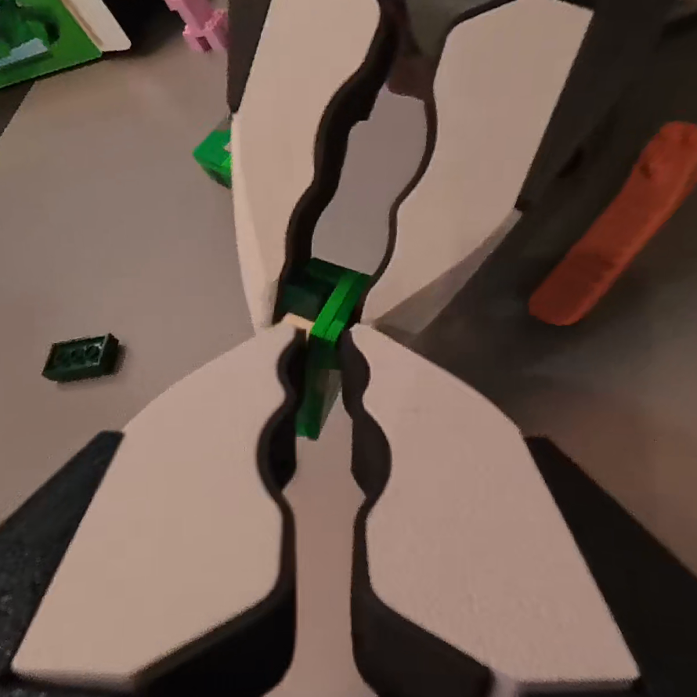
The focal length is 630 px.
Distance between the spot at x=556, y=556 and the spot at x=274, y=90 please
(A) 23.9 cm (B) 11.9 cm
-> B
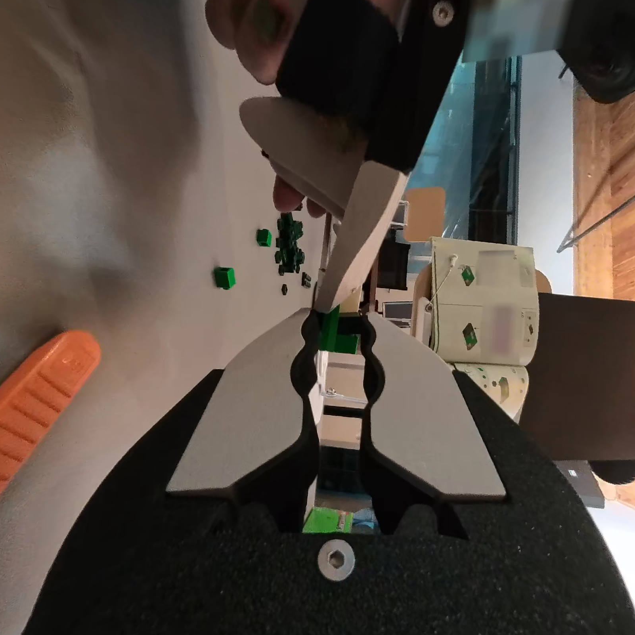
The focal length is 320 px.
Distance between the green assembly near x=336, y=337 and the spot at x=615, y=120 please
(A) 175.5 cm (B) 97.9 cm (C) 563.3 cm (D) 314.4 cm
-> C
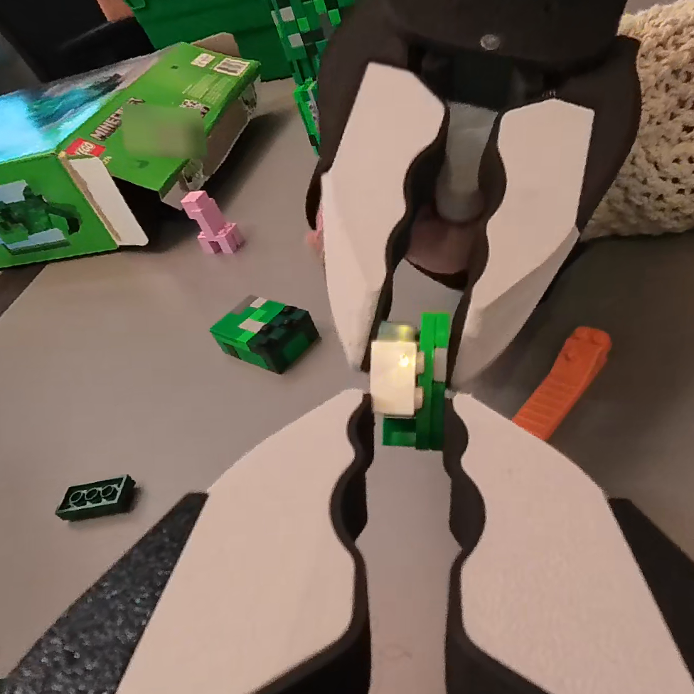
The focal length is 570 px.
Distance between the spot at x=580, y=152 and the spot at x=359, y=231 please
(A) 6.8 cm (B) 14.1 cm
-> A
